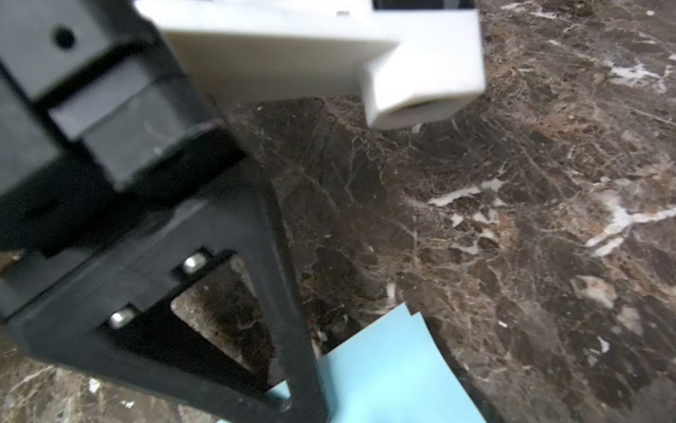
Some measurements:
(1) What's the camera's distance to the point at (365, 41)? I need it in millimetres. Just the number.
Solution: 89
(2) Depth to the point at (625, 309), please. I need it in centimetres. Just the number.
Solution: 12.8
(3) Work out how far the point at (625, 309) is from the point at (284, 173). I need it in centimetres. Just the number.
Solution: 17.4
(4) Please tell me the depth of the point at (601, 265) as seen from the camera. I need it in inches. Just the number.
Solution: 5.6
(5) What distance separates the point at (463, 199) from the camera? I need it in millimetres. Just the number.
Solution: 177
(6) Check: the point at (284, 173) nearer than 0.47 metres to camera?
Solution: Yes
